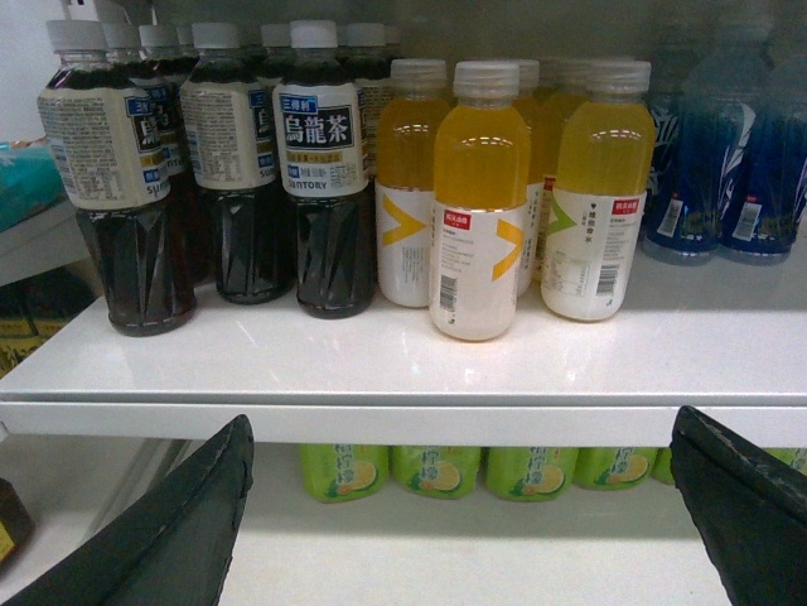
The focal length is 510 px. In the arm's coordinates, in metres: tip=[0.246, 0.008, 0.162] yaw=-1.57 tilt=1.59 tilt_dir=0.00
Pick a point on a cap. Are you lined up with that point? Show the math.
Cap: at (68, 34)
Spot straight below the gripper: below the picture
Error right in the picture ≈ -0.222 m
Error up in the picture ≈ 0.266 m
Picture right, in the arm's axes = (cos(yaw), sin(yaw)) = (cos(-1.57), sin(-1.57)) = (0.001, -1.000)
Picture up, in the arm's axes = (-sin(yaw), cos(yaw)) = (1.000, 0.001)
Move = error right × picture right + error up × picture up = -0.222 × (0.001, -1.000) + 0.266 × (1.000, 0.001) = (0.266, 0.222) m
Goal = tip + move = (0.246, 0.008) + (0.266, 0.222) = (0.512, 0.230) m
Length of the move = √(0.266² + 0.222²) = 0.346 m
Lined up (within 0.02 m)? 0.346 ≥ 0.02, so no
